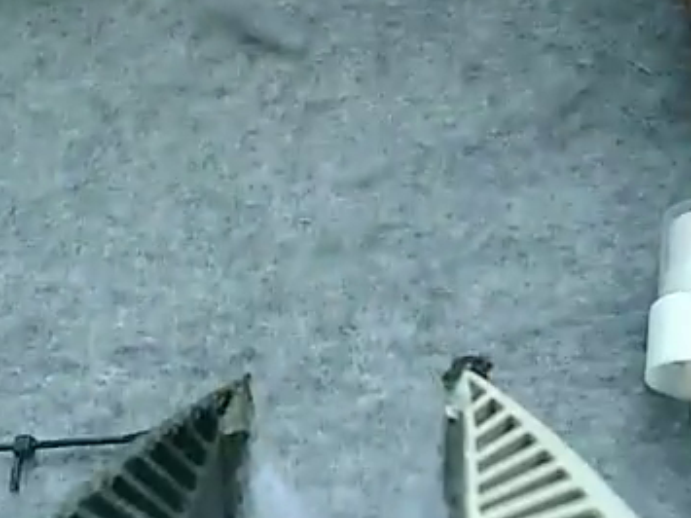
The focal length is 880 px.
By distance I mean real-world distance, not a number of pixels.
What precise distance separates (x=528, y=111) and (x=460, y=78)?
0.071 ft

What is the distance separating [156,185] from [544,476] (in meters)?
0.167

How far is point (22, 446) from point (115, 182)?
8.0cm

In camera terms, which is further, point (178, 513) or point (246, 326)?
point (246, 326)

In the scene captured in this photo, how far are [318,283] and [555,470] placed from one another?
124 mm

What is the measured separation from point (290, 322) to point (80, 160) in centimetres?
8.6

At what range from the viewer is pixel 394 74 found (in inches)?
9.98

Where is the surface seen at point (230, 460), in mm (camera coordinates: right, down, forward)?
(-17, 29, 125)

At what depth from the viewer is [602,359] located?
20.7 cm

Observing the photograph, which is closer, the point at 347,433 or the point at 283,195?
the point at 347,433

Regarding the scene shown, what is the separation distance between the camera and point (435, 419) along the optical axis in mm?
204

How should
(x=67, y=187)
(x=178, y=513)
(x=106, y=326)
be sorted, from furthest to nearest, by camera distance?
1. (x=67, y=187)
2. (x=106, y=326)
3. (x=178, y=513)

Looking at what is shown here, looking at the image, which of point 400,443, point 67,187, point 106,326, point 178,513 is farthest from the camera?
point 67,187

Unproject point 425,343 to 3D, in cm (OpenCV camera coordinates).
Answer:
(1.9, 2.0, 21.4)

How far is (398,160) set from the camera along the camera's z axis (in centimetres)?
23.9

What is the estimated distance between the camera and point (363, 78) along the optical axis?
0.834 ft

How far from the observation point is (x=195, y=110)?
25.8 centimetres

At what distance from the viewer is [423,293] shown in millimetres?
220

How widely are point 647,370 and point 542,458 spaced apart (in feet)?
0.295

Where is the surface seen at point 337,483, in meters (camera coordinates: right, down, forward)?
(-0.002, 0.051, 0.200)

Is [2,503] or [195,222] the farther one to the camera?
[195,222]

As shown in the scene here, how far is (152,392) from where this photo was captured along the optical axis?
21.7cm

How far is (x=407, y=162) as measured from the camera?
0.782 feet
